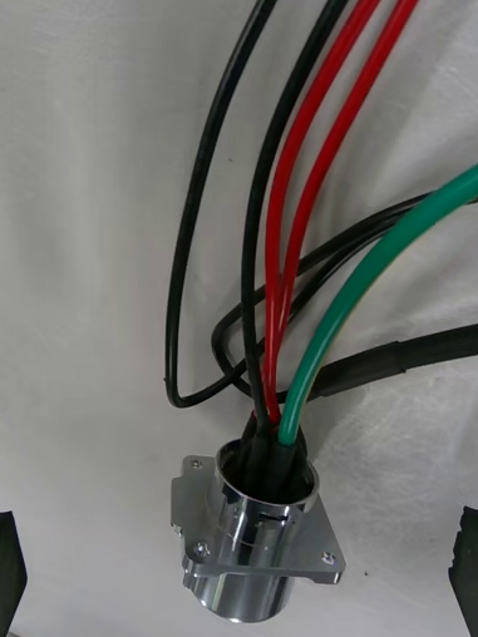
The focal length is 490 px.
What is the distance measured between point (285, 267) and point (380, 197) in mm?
20

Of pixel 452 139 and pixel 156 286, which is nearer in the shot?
pixel 452 139

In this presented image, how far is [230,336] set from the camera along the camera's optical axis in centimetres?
10.6

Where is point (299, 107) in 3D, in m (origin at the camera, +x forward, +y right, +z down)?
(0.074, 0.009, -0.032)

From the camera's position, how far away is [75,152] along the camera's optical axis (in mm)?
93

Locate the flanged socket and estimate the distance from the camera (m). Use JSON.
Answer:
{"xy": [255, 526], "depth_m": 0.092}

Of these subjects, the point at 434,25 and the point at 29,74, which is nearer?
the point at 434,25

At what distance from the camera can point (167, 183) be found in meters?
0.090

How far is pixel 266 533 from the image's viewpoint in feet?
0.304

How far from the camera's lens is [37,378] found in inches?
5.50

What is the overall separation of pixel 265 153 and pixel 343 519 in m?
0.099

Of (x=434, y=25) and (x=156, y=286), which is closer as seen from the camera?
(x=434, y=25)

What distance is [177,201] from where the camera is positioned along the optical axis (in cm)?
9.2

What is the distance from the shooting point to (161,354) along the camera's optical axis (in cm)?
11.7

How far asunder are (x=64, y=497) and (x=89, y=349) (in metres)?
0.078

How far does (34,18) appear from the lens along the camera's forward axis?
0.265ft

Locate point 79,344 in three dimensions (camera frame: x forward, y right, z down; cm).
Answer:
(12.5, -4.0, 0.6)
